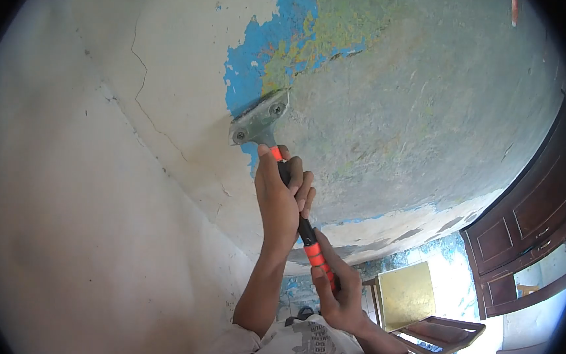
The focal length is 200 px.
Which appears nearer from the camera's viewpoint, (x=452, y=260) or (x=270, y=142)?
(x=270, y=142)

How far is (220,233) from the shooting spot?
0.632 metres

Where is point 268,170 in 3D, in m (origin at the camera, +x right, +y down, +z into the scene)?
(-0.017, -0.008, 0.242)

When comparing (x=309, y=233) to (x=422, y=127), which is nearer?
(x=309, y=233)

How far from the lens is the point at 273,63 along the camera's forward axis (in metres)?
0.231

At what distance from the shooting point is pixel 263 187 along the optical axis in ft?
0.802

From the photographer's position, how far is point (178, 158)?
33.8 cm

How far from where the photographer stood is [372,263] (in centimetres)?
147.5

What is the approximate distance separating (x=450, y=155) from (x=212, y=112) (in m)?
0.600

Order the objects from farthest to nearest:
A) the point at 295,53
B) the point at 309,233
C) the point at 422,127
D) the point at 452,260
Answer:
1. the point at 452,260
2. the point at 422,127
3. the point at 309,233
4. the point at 295,53

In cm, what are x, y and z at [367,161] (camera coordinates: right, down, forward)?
(18.2, -3.4, 41.1)

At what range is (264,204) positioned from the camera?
0.244 meters

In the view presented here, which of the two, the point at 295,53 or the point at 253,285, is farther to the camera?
the point at 253,285

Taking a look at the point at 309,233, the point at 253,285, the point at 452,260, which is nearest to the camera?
the point at 309,233

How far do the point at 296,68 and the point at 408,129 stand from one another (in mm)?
256

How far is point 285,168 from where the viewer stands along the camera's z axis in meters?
0.269

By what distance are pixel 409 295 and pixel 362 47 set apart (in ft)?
4.368

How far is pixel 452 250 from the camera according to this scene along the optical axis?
4.509 ft

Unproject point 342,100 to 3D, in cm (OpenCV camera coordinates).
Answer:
(9.1, -11.7, 28.6)

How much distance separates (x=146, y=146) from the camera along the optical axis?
0.298 m

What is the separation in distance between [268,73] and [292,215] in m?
0.184

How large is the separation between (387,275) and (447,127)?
1018 mm

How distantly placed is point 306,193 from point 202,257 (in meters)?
0.376
